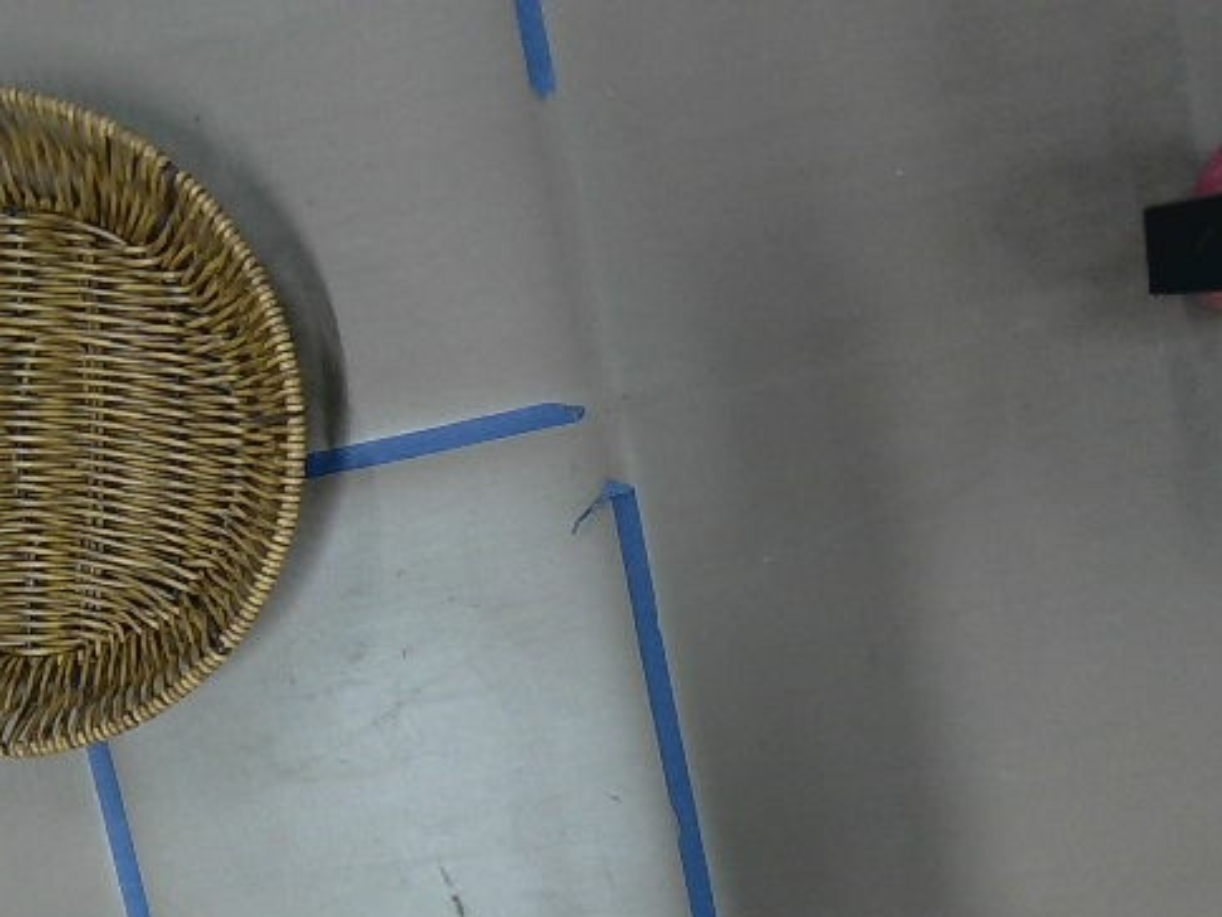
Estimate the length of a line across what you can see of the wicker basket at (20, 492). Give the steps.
Physical size ≈ 24.1 cm
Opposite edges: (20, 91), (20, 754)
Size in pixels = 754 - 91 = 663 px
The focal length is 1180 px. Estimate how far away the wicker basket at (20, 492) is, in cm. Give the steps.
Depth = focal length · physical size / size in pixels = 1180 · 24.1 / 663 = 42.9 cm
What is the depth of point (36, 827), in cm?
49.2
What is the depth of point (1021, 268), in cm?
44.4
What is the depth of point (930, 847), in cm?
47.5
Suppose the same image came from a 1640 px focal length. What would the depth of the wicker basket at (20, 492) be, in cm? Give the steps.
Depth = focal length · physical size / size in pixels = 1640 · 24.1 / 663 = 59.6 cm
